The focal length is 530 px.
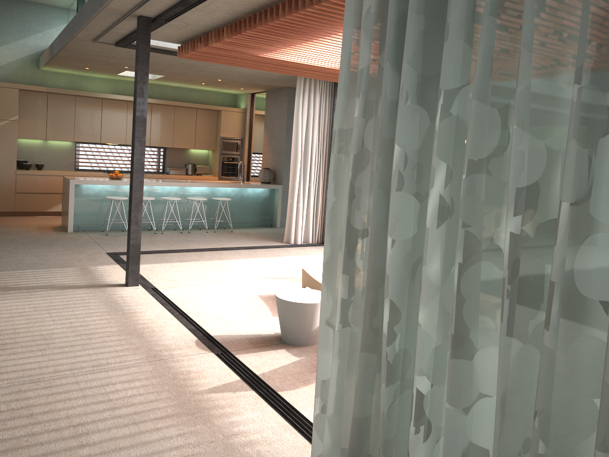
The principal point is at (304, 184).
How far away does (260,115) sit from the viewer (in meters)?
13.2

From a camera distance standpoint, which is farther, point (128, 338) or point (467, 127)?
point (128, 338)

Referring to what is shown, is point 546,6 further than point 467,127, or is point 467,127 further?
point 467,127

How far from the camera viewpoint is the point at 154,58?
8359mm

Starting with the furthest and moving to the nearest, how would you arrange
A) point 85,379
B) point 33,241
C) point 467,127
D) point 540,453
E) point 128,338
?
1. point 33,241
2. point 128,338
3. point 85,379
4. point 467,127
5. point 540,453

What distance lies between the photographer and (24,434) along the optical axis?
9.20 feet

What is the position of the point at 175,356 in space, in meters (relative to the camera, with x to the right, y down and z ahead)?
(-0.98, 1.30, 3.98)

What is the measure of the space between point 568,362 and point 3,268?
652 cm

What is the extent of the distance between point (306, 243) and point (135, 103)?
15.0ft

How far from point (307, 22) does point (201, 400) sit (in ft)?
10.7

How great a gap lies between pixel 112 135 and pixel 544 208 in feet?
36.2

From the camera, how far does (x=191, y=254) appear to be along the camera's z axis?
7814 millimetres

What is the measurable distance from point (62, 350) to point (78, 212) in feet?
18.5

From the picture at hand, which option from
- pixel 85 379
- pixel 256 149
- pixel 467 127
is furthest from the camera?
pixel 256 149

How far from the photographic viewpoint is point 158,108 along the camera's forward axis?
464 inches

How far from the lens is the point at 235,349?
4.24 meters

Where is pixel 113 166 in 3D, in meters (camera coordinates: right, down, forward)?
(-4.33, -0.40, 11.91)

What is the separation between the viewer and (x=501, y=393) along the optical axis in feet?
4.78

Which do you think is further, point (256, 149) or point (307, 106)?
point (256, 149)

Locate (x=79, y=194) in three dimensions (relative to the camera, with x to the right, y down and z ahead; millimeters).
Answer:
(-3900, 172, 9105)

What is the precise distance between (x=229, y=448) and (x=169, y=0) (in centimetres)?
393

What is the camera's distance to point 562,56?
1.44 m

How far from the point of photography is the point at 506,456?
1.46m
